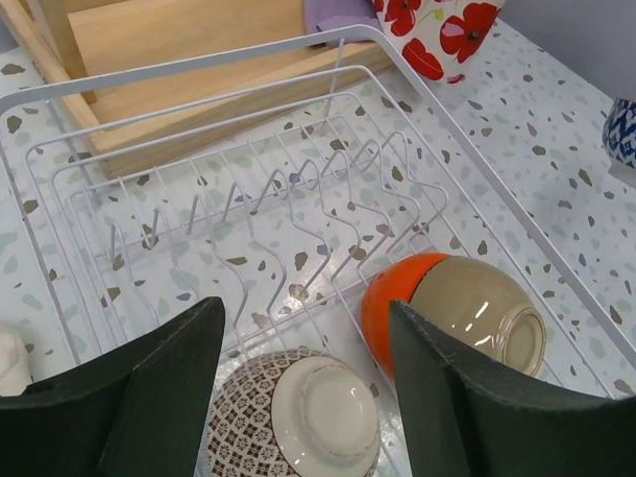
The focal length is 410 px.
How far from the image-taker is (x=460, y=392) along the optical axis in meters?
0.073

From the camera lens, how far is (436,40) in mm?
400

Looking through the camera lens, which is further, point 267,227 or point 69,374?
point 267,227

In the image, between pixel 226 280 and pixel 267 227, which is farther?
pixel 267 227

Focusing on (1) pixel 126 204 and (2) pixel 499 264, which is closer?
(1) pixel 126 204

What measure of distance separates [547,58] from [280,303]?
57.0cm

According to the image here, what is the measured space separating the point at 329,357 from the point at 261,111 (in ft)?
0.773

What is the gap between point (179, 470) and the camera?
0.104m

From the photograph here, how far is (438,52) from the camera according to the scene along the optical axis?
0.403 metres

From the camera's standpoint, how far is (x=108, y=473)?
70mm

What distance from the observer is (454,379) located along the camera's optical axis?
79 mm

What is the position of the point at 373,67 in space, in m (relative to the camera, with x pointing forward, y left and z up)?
(0.488, -0.067, 0.206)

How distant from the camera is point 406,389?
0.387 feet

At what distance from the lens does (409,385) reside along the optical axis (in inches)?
4.45

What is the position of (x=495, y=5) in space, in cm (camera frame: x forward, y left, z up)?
(35.5, -15.8, 20.6)

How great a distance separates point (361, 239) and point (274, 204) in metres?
0.091

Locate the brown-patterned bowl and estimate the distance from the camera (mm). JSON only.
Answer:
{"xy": [257, 421], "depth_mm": 222}

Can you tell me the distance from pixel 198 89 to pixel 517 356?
390 mm
